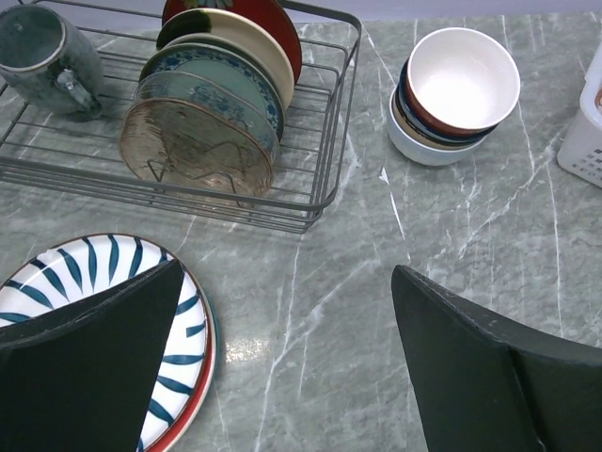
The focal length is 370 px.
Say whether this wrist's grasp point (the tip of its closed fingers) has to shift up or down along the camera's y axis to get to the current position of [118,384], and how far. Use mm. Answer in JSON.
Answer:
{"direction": "down", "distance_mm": 25}

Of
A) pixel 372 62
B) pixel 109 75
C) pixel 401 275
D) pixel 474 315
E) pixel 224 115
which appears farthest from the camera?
pixel 372 62

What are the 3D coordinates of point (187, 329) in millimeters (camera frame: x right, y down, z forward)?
(-100, 89, 327)

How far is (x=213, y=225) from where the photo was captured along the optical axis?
16.20 inches

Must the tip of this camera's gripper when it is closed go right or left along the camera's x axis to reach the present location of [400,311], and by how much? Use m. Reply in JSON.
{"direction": "right", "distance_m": 0.043}

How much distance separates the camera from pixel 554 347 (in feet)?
0.226

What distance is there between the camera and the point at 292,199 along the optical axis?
431mm

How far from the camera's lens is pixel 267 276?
1.282 feet

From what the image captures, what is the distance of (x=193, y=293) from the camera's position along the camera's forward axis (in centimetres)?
33.8

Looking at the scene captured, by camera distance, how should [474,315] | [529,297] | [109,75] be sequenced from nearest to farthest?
[474,315] < [529,297] < [109,75]

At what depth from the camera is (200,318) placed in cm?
33.0

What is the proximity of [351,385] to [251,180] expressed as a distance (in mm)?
226

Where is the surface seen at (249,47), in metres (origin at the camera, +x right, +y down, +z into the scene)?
(-0.048, -0.173, 0.351)

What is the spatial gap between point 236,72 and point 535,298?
389 millimetres

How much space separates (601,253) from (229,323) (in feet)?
1.407

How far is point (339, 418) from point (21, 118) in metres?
0.508

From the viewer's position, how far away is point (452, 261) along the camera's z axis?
0.409 meters

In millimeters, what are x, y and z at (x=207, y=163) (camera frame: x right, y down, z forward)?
(-95, -67, 379)

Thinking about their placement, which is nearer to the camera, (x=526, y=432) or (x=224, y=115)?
(x=526, y=432)

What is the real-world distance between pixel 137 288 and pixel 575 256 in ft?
1.571

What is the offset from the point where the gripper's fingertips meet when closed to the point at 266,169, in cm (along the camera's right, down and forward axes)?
(-2.5, -7.3, 20.0)

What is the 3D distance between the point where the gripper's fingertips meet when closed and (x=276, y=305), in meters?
0.238

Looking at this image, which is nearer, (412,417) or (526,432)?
(526,432)

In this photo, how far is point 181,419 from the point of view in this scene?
0.298 m

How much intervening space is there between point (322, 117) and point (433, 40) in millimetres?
160

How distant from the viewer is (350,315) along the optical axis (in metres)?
0.377
